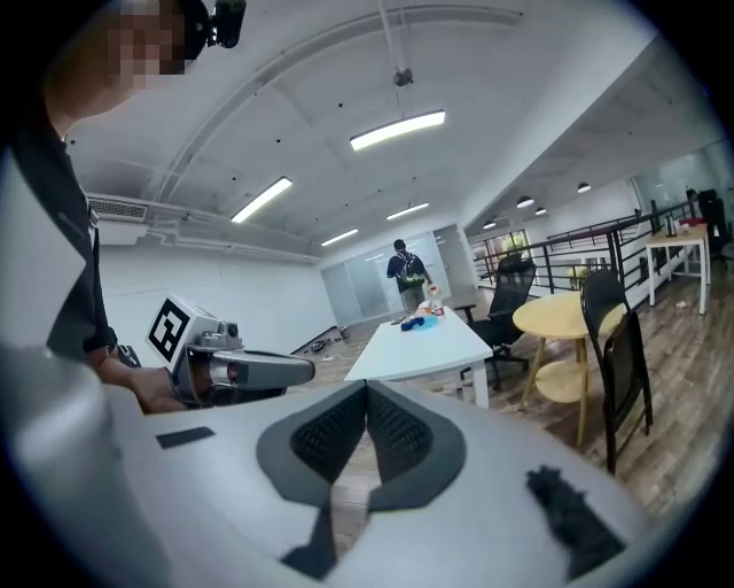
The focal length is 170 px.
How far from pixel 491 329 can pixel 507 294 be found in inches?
15.98

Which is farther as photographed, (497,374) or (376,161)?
(376,161)

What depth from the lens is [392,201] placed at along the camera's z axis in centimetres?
492.6

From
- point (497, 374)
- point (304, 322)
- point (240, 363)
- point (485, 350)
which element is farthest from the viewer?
point (304, 322)

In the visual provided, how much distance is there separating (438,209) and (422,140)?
249.9cm

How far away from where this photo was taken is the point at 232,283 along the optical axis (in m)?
3.083

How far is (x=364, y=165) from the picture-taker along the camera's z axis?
10.194 feet

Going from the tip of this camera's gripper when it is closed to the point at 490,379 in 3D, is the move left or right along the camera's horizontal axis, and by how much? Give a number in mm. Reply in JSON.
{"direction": "right", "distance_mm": 1087}

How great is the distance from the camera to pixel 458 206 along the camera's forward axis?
4.723 metres

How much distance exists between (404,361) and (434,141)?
4097 millimetres

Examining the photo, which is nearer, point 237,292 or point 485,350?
point 485,350

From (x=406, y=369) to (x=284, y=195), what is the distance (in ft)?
13.127

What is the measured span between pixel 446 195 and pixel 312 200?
13.178ft

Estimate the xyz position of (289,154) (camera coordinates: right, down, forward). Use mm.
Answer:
(-1328, -2285, 2198)

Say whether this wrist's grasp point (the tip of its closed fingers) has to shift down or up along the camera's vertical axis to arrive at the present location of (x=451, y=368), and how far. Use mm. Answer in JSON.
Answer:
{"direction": "down", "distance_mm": 223}

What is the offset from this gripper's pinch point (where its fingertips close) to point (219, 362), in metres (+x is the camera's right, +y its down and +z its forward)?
(-0.149, 0.017, 0.031)

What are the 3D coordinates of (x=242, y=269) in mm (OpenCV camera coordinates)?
(-2932, -582, 3386)

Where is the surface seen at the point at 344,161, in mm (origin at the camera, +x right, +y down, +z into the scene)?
(-508, -2555, 2805)

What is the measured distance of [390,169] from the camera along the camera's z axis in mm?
3437

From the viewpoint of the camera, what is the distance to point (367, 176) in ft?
11.371

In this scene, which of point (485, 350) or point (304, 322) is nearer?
point (485, 350)

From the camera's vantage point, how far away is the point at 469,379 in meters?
1.432

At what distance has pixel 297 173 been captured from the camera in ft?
8.891

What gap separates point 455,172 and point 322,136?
3.652 m

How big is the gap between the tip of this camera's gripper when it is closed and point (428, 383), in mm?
1856

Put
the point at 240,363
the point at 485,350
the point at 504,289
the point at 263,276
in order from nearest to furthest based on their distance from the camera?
1. the point at 240,363
2. the point at 485,350
3. the point at 504,289
4. the point at 263,276

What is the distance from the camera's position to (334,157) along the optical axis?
8.643ft
